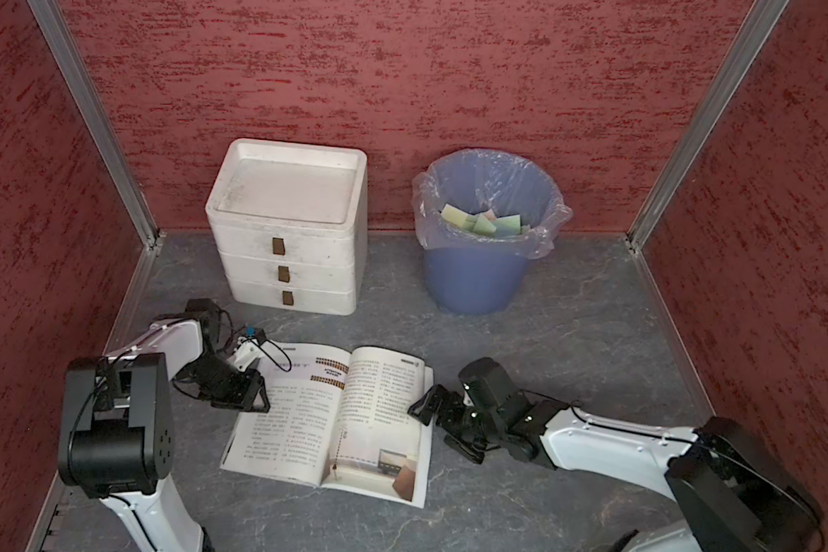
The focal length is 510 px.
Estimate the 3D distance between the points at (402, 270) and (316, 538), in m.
0.583
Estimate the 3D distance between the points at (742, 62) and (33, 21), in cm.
122.8
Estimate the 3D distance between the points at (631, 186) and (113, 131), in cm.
113.0
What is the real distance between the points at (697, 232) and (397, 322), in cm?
64.7
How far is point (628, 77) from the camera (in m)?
0.961
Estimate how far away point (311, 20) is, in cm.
87.8
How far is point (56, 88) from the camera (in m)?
0.918
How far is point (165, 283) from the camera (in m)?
1.140
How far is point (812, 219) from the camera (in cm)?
78.1
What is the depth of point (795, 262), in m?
0.813
